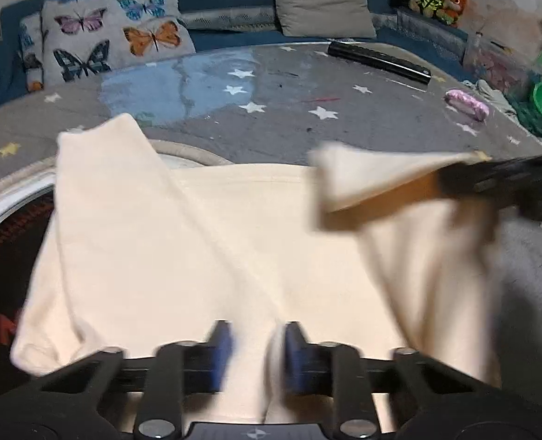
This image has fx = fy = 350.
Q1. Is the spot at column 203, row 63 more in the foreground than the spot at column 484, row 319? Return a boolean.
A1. False

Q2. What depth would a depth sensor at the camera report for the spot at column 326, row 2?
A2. About 159.5 cm

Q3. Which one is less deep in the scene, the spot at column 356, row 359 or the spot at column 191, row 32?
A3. The spot at column 356, row 359

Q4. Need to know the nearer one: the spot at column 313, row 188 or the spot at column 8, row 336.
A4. The spot at column 8, row 336

